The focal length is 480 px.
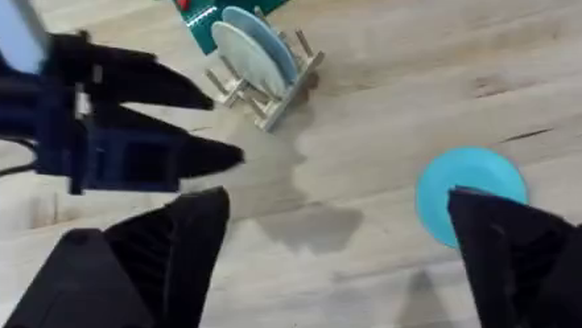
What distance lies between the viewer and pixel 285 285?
54.4cm

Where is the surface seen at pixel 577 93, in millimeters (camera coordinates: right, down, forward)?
(320, -79, 513)

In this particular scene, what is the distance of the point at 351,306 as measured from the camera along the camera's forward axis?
51.3 cm

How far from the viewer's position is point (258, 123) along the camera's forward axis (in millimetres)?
618

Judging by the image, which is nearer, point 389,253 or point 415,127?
point 389,253

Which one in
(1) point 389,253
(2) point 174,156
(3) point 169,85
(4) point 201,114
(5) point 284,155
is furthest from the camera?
(4) point 201,114

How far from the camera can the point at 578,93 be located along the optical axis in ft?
1.682

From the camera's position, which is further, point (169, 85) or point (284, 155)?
point (284, 155)

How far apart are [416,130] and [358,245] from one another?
0.151 metres

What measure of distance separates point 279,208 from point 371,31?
25.9 centimetres

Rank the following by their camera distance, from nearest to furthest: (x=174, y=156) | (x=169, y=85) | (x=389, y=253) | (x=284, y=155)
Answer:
(x=174, y=156) → (x=169, y=85) → (x=389, y=253) → (x=284, y=155)

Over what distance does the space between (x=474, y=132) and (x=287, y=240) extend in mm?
248

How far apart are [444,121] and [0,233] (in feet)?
1.995

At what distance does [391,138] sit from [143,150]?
1.063 ft

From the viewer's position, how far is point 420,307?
1.610ft

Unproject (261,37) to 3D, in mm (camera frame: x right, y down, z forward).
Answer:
(-32, -143, 550)

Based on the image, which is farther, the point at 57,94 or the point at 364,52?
the point at 364,52

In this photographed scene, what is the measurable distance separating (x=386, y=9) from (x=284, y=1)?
0.147 metres

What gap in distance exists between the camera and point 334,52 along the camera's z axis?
2.066 feet

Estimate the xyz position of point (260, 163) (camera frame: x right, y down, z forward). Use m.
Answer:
(-0.037, -0.001, 0.608)

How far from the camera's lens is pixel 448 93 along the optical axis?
561 millimetres

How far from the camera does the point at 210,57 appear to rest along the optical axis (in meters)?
0.690

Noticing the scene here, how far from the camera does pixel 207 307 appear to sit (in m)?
0.565
